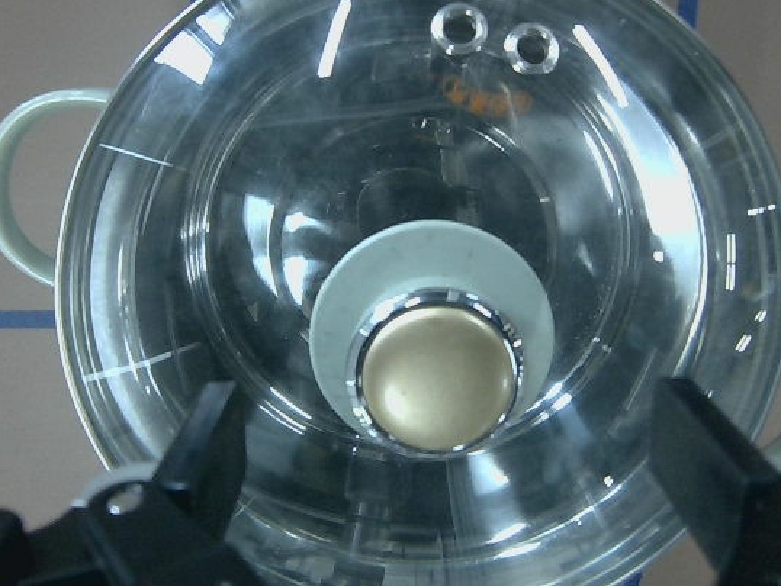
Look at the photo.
measured depth of the knob (centimetres) = 16
